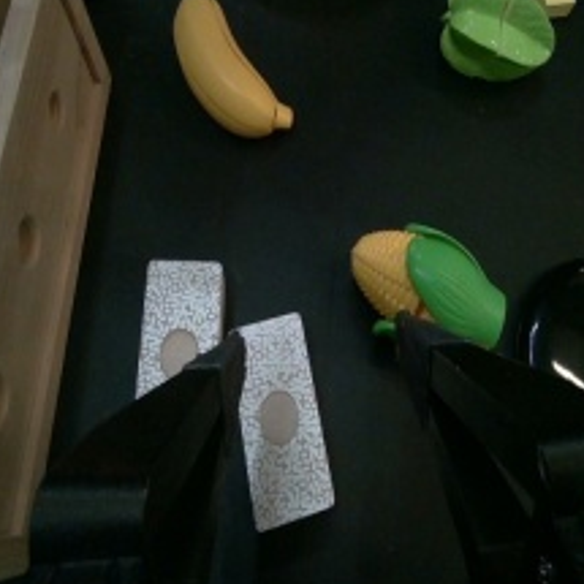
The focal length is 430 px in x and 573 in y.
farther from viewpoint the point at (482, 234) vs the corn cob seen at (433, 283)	point at (482, 234)
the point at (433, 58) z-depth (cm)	27.2
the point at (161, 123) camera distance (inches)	9.8
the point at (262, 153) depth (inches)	9.7
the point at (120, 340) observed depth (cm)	21.7
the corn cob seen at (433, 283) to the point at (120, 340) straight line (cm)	15.2
